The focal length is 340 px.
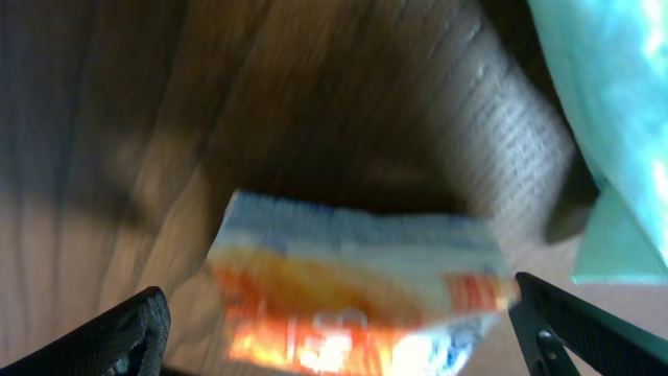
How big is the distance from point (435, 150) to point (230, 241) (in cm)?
5.9

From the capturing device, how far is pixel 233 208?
3.81 inches

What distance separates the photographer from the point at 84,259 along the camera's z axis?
12.5cm

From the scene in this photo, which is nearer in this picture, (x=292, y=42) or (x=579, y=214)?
(x=292, y=42)

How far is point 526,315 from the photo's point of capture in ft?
0.27

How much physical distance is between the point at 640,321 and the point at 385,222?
112 mm

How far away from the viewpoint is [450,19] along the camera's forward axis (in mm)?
73

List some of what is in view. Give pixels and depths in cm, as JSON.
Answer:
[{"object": "small orange foil snack packet", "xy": [344, 273], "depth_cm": 8.3}]

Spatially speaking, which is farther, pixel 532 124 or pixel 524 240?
pixel 524 240

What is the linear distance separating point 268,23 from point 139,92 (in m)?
0.04

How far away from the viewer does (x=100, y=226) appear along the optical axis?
0.11 meters

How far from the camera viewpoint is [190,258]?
121mm

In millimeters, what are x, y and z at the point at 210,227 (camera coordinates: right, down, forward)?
(-40, 13, 112)

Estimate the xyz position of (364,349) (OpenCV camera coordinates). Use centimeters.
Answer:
(0.8, 4.0, 8.3)

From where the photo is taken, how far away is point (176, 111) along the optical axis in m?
0.09

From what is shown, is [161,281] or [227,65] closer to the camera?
[227,65]

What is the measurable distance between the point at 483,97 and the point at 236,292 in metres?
0.08

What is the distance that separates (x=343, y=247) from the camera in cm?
8.9
